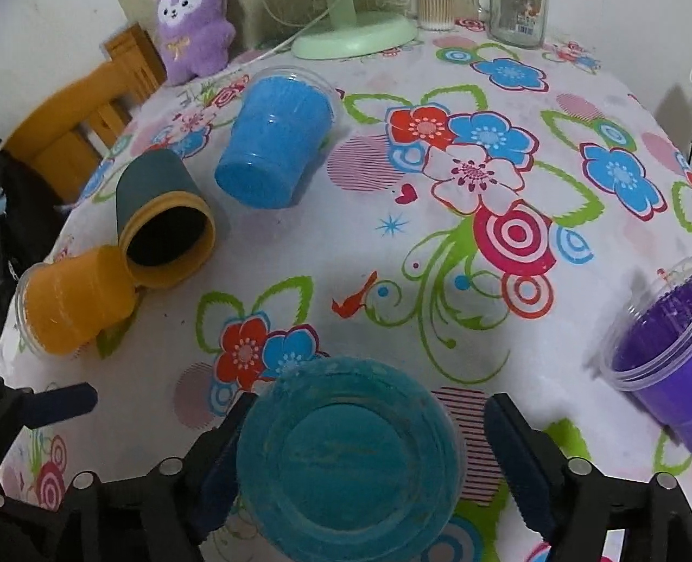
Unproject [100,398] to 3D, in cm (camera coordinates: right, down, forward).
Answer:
(-17.5, 7.7, 17.7)

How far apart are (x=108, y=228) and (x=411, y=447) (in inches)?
13.29

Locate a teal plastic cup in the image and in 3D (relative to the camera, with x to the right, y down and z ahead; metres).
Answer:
(347,467), at (0.000, 0.041, 0.065)

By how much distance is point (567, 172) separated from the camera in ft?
0.637

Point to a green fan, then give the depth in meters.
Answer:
(349, 31), 0.351 meters

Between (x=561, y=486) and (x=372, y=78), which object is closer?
(x=561, y=486)

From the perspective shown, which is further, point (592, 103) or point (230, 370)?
point (592, 103)

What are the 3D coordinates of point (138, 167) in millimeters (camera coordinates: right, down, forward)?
(-158, -88, 208)

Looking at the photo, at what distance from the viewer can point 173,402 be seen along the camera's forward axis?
0.545 ft

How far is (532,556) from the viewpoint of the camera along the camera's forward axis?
0.092 meters

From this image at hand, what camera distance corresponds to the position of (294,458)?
0.069m

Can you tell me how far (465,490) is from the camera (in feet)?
0.386

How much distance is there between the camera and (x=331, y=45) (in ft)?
1.133

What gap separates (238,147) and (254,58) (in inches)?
13.96

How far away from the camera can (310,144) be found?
0.203 metres

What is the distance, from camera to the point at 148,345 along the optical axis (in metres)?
0.189

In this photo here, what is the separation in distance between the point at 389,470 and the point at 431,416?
0.050 ft

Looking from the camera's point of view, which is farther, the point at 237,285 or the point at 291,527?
the point at 237,285

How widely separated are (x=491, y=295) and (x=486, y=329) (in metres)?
0.019

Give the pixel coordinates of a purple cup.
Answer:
[686,356]
